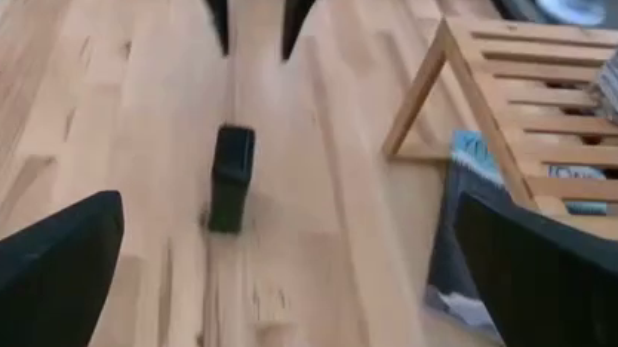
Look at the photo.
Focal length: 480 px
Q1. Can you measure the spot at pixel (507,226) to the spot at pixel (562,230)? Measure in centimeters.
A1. 0.9 centimeters

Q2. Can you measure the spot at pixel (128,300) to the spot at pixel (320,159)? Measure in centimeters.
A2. 23.3 centimeters

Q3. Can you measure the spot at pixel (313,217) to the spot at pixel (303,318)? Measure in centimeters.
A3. 9.7 centimeters

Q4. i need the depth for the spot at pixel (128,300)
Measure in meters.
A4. 0.376 meters

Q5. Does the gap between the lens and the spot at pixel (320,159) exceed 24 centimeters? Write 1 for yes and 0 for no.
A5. 1

